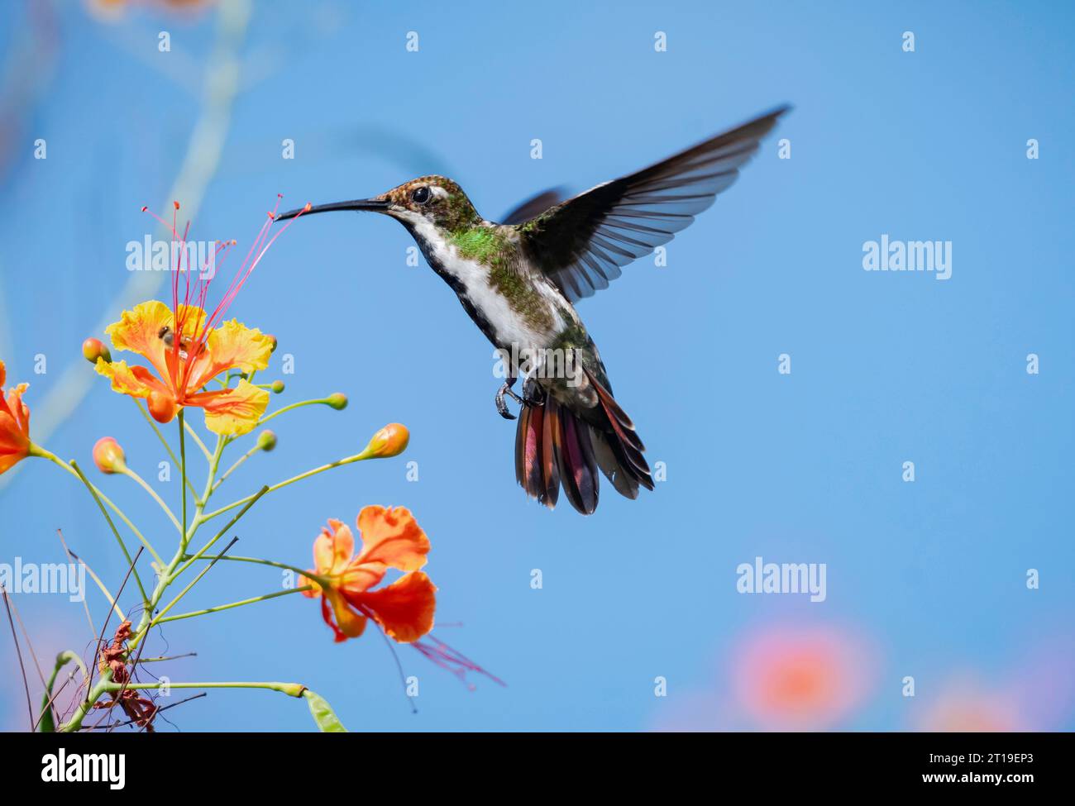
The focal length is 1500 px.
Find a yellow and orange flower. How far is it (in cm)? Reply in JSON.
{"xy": [189, 364], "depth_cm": 27.4}
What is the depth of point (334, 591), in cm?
26.4
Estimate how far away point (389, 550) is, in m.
0.268
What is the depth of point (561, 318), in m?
0.383
